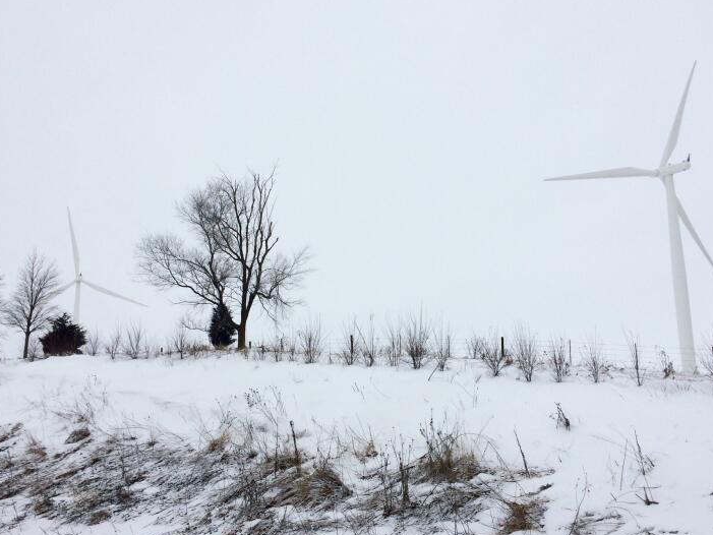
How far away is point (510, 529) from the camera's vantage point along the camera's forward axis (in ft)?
14.2

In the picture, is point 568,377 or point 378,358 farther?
point 378,358

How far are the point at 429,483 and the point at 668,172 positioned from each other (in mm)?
20117

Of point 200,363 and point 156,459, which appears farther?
point 200,363

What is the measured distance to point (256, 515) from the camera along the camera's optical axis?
5336 millimetres

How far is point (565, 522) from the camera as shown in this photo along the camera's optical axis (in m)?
4.36

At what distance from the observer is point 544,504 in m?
4.70

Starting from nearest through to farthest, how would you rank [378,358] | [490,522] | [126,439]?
1. [490,522]
2. [126,439]
3. [378,358]

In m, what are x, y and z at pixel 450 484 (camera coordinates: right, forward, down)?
(1.15, 5.37, 2.67)

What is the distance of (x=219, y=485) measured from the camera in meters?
6.31

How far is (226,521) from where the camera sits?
210 inches

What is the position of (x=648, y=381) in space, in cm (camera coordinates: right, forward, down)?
(587, 881, 231)

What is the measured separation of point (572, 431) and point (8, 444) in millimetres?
10975

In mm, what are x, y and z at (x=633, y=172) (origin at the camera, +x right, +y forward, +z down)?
(12823, 20217, -4382)

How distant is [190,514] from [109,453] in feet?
11.1

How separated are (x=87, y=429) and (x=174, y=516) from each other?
4784mm

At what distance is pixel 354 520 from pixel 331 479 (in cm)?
98

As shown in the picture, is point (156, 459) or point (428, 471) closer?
point (428, 471)

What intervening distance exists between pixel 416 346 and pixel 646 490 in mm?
7036

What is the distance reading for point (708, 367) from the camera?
29.0ft

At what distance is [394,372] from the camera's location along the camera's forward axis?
34.9 feet

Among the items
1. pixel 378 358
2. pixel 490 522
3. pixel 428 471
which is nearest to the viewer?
pixel 490 522

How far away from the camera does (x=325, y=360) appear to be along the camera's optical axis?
44.2 feet
